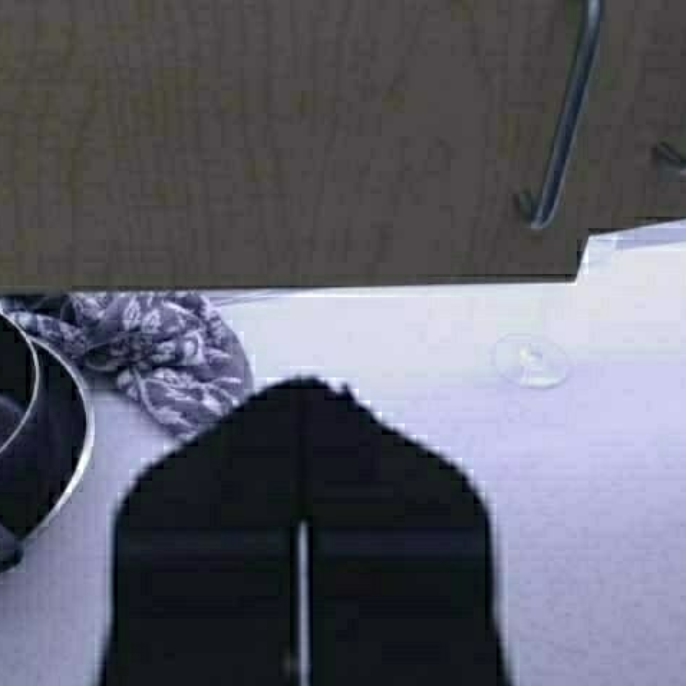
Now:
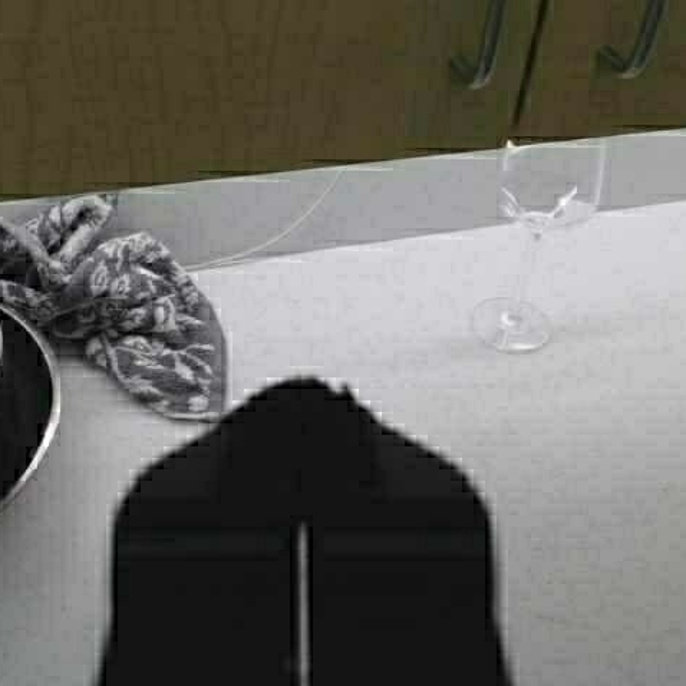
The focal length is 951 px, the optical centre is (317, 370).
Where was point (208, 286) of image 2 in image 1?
[235, 320]
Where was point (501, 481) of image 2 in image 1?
[521, 514]
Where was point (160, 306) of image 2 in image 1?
[189, 340]
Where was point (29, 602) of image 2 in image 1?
[61, 626]
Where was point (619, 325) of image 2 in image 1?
[639, 360]
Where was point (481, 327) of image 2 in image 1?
[502, 363]
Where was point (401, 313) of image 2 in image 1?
[424, 348]
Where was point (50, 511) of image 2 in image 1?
[82, 538]
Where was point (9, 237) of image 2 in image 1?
hidden
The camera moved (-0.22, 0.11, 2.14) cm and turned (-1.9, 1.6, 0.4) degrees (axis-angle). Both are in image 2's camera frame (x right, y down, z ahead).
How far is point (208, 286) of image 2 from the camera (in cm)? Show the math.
Same point in image 1: (235, 320)
Lens distortion: small
With the camera's turn undone = (235, 320) rotated by (1.9, -1.6, -0.4) degrees = (207, 289)
Disparity in y = 289 - 286 = 3 px, too small to triangulate
Estimated depth: about 86.1 cm
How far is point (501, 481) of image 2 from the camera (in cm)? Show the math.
Same point in image 1: (521, 514)
Lens distortion: small
With the camera's turn undone = (521, 514) rotated by (1.9, -1.6, -0.4) degrees = (493, 480)
Disparity in x = 493 - 501 = -8 px, too small to triangulate
Estimated depth: about 71.7 cm
